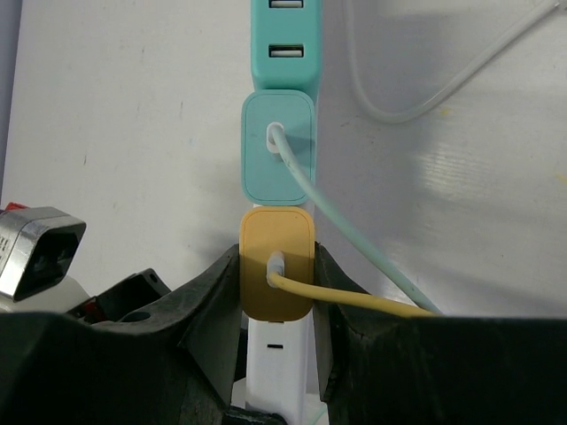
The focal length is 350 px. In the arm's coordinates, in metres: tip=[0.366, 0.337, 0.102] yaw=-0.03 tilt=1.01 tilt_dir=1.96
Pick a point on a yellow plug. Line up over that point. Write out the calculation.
Yellow plug: pixel (270, 229)
Where the gripper would land: (359, 241)
Offset right in the picture ≈ 0.011 m (measured in the arm's xy plane; from this camera angle, the point appears left of the landing spot)
Offset up in the picture ≈ 0.011 m
Picture right, in the arm's axes = (cos(yaw), sin(yaw)) = (cos(-0.03), sin(-0.03)) = (1.000, -0.030)
Picture up, in the arm's axes = (-sin(yaw), cos(yaw)) = (0.030, 1.000)
Move = offset right × picture right + offset up × picture up = 0.011 × (1.000, -0.030) + 0.011 × (0.030, 1.000) = (0.011, 0.011) m
Target = tip + move = (0.366, 0.337) + (0.011, 0.011) = (0.377, 0.348) m
Length of the move = √(0.011² + 0.011²) = 0.016 m
Lined up before moving (within 0.02 m)? 0.016 < 0.02, so yes
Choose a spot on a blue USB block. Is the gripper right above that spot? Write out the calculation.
Blue USB block: pixel (286, 26)
Where the gripper would land: (359, 241)
Offset right in the picture ≈ 0.017 m (measured in the arm's xy plane; from this camera angle, the point appears left of the landing spot)
Offset up in the picture ≈ 0.086 m
Picture right, in the arm's axes = (cos(yaw), sin(yaw)) = (cos(-0.03), sin(-0.03)) = (1.000, -0.030)
Picture up, in the arm's axes = (-sin(yaw), cos(yaw)) = (0.030, 1.000)
Move = offset right × picture right + offset up × picture up = 0.017 × (1.000, -0.030) + 0.086 × (0.030, 1.000) = (0.020, 0.085) m
Target = tip + move = (0.366, 0.337) + (0.020, 0.085) = (0.386, 0.422) m
Length of the move = √(0.020² + 0.085²) = 0.087 m
Lined up (within 0.02 m)? 0.087 ≥ 0.02, so no
